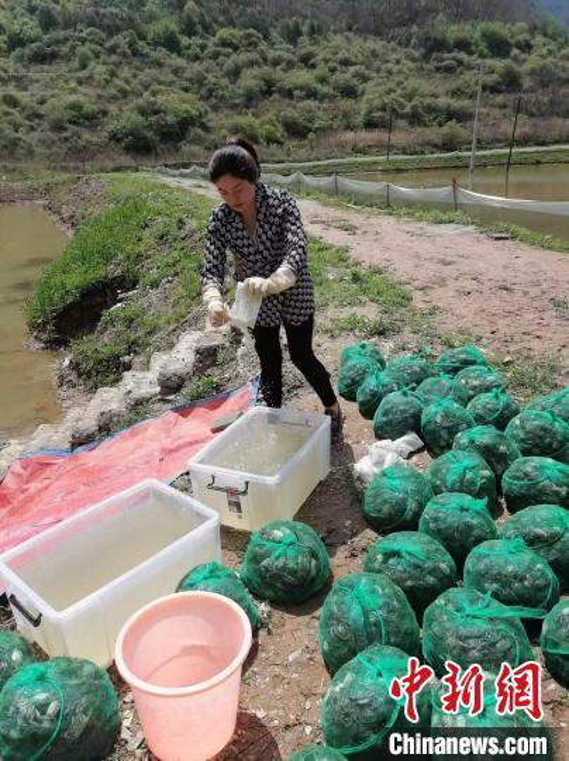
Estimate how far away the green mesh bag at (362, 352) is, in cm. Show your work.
Opposite edges: (339, 357), (384, 358)
True size ≈ 30.5 cm
Apparent size = √((384 − 339)² + (358 − 357)²) = 45 px
Focal length ≈ 640 px
Depth = focal length × true size ÷ apparent size = 640 × 30.5 ÷ 45 = 433.8 cm
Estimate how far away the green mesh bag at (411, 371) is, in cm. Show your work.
Opposite edges: (385, 370), (430, 370)
True size ≈ 28.0 cm
Apparent size = 430 − 385 = 45 px
Depth = focal length × true size ÷ apparent size = 640 × 28.0 ÷ 45 = 398.2 cm
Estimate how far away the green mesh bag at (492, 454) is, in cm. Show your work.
Opposite edges: (459, 432), (508, 467)
True size ≈ 28.7 cm
Apparent size = √((508 − 459)² + (467 − 432)²) = 60 px
Depth = focal length × true size ÷ apparent size = 640 × 28.7 ÷ 60 = 306.1 cm
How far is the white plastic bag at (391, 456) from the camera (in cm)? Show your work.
Opposite edges: (353, 474), (420, 438)
True size ≈ 38.4 cm
Apparent size = √((420 − 353)² + (474 − 438)²) = 76 px
Depth = focal length × true size ÷ apparent size = 640 × 38.4 ÷ 76 = 323.4 cm
